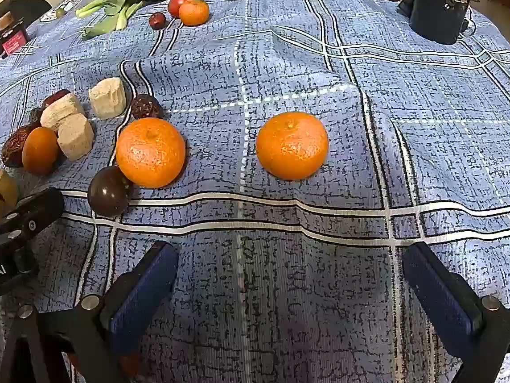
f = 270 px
1. From the camera's perspective, is 'to the left of the orange fruit at (290,143)' a wrong description of where the red tomato at (177,0) is?
no
2. In which direction, rightward or leftward from the camera, would a sideways sweep of the orange fruit at (290,143) bring it into contact with the red tomato at (177,0)?
leftward
3. If y coordinates were measured upward from the bottom edge of the photo, which of the red tomato at (177,0) or the orange fruit at (290,143) would have the smaller y?
the orange fruit
4. Suppose the gripper picks items starting from the bottom of the frame and working up. Which of the red tomato at (177,0) or the orange fruit at (290,143) does it pick first?
the orange fruit
5. Were the two exactly the same model, which would appear tinier in this gripper's view, the orange fruit at (290,143) or the red tomato at (177,0)?
the red tomato
